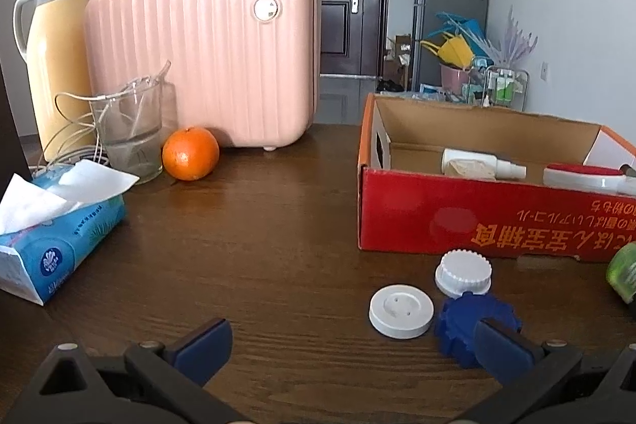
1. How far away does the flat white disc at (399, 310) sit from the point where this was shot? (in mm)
230 mm
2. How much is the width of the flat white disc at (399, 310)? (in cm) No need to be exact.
4 cm
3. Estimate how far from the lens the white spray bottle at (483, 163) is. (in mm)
367 mm
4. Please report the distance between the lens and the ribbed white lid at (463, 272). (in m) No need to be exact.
0.25 m
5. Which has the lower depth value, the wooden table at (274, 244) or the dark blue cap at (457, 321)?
The dark blue cap
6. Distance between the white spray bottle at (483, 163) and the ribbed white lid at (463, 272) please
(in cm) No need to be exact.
16 cm
